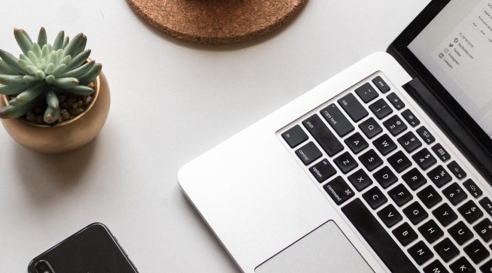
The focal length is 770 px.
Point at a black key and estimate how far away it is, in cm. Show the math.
Location: (323, 135)
Edge pixels: (308, 117), (337, 152)
Span in pixels = sqrt((337 - 308)**2 + (152 - 117)**2) = 45 px
True span ~ 4.0 cm
Depth = focal length * true span / span in pixels = 770 * 4.0 / 45 = 68.4 cm
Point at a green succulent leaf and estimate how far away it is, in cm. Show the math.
Location: (27, 95)
Edge pixels: (10, 104), (45, 85)
Span in pixels = sqrt((45 - 10)**2 + (104 - 85)**2) = 40 px
True span ~ 3.0 cm
Depth = focal length * true span / span in pixels = 770 * 3.0 / 40 = 57.8 cm
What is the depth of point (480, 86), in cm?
66.0
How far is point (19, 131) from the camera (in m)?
0.61
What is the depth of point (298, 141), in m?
0.68
